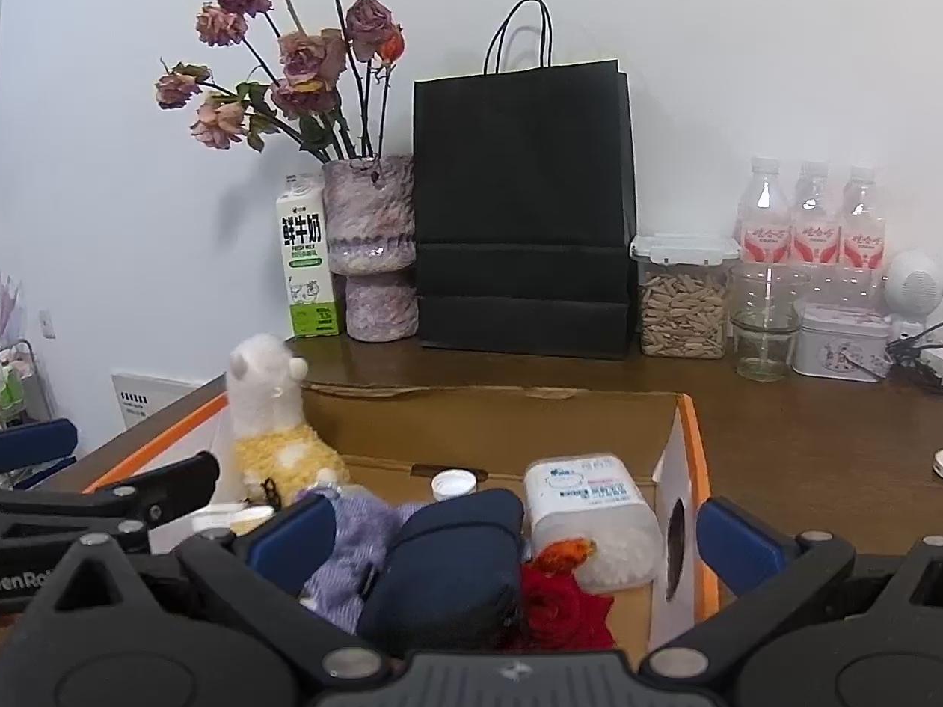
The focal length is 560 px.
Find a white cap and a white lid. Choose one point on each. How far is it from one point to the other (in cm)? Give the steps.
White cap: pixel (456, 477), depth: about 37.8 cm
White lid: pixel (705, 251), depth: about 55.0 cm
Gap across the image: about 30.9 cm
Depth gap = 55.0 - 37.8 = 17.2 cm
Distance = sqrt(gap across the image^2 + depth gap^2) = sqrt(30.9^2 + 17.2^2) = 35.4 cm
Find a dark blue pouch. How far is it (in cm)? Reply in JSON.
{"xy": [448, 586], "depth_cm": 20.8}
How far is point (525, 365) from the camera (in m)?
0.620
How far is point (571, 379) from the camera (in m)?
0.575
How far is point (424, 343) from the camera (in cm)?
68.7
